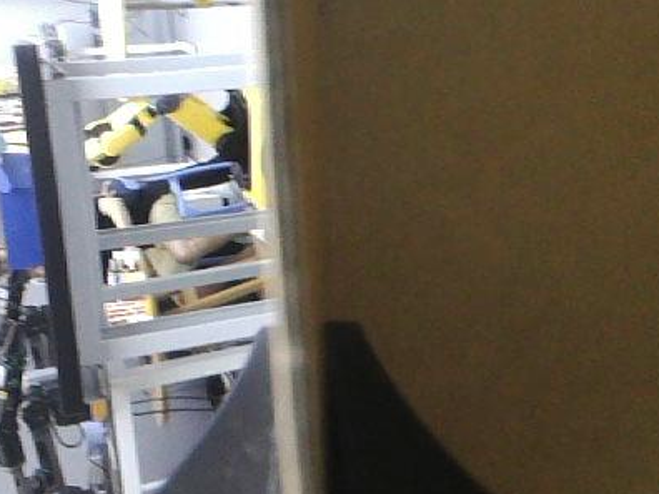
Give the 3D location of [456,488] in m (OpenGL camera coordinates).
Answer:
(0.012, -0.022, -0.079)

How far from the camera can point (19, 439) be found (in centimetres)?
167.0

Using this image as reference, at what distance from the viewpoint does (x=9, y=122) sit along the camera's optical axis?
2300 mm

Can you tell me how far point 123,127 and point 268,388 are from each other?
2918mm

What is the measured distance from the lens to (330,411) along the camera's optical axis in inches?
3.76

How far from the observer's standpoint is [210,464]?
0.08 meters

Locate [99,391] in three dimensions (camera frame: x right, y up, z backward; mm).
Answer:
(-468, -292, -1698)

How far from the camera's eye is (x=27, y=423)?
65.93 inches

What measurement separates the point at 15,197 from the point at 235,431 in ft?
5.87

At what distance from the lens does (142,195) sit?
11.026 ft

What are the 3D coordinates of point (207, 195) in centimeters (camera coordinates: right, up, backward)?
(-47.8, 20.2, -319.6)

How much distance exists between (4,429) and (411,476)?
5.629 feet

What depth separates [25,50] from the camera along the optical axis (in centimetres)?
144.0

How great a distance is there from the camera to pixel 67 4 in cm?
391.4

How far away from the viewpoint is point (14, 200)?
5.746ft
